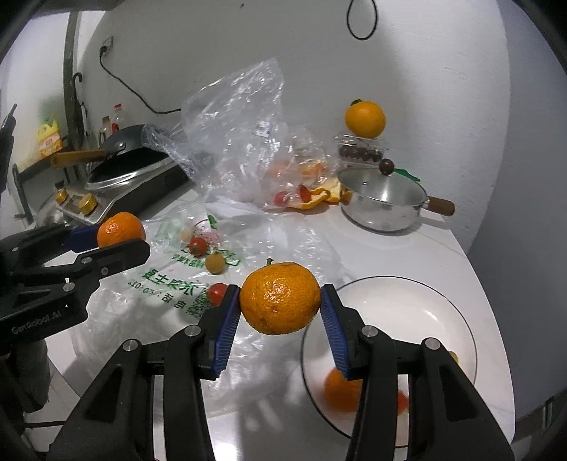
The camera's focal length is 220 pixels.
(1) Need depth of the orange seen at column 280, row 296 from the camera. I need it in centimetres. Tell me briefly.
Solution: About 10.0 cm.
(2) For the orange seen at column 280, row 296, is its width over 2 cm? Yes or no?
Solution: Yes.
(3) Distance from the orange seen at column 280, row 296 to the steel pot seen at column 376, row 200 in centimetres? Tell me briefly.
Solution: Straight line: 26.0 cm.
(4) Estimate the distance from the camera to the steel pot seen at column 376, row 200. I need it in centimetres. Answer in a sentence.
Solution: It's 30.2 cm away.
